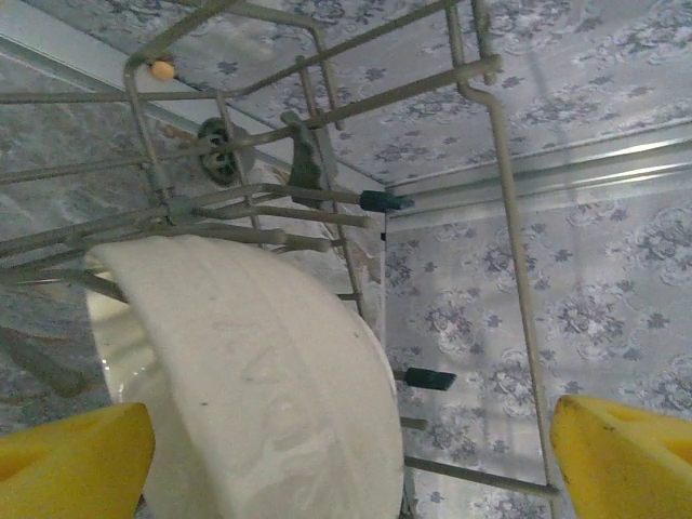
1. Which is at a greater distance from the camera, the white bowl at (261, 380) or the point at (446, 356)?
The more distant is the point at (446, 356).
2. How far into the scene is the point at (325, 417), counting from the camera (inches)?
3.1 inches, roughly.
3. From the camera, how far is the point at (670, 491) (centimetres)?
Looks like 6.1 centimetres.
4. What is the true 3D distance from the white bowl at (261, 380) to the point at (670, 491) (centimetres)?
6.5 centimetres or so.
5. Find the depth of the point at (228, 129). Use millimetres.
Roughly 203 millimetres from the viewpoint.
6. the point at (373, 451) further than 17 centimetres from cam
no
